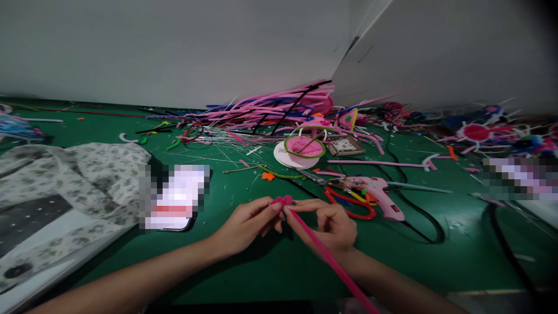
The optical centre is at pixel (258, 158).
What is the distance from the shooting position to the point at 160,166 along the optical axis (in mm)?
303

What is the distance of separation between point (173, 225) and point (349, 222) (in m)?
0.264

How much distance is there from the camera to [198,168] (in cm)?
37.2

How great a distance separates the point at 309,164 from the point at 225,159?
0.687ft

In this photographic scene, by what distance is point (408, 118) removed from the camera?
57.8cm

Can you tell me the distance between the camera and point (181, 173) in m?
0.332

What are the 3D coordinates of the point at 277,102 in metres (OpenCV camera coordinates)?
(0.062, -0.237, 0.435)

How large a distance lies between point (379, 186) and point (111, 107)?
841 mm

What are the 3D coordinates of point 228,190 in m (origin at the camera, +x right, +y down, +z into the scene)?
(-0.062, 0.091, 0.285)

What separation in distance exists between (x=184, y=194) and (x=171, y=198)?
0.093ft

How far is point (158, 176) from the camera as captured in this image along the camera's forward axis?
0.957 ft

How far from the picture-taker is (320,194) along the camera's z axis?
0.958ft

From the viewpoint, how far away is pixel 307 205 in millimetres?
193

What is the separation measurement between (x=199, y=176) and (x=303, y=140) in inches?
12.01

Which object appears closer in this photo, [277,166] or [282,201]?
[282,201]

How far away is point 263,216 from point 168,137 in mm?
378

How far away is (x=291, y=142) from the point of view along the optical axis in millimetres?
348

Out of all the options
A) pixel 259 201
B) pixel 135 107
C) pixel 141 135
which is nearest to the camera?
pixel 259 201

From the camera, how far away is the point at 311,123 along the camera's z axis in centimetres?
36.9

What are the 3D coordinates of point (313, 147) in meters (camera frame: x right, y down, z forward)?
(0.142, -0.034, 0.344)

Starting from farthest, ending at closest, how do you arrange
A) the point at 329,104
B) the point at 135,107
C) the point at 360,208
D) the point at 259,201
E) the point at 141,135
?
1. the point at 135,107
2. the point at 329,104
3. the point at 141,135
4. the point at 360,208
5. the point at 259,201

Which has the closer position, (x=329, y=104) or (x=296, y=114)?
(x=329, y=104)

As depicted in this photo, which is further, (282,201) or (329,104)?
(329,104)
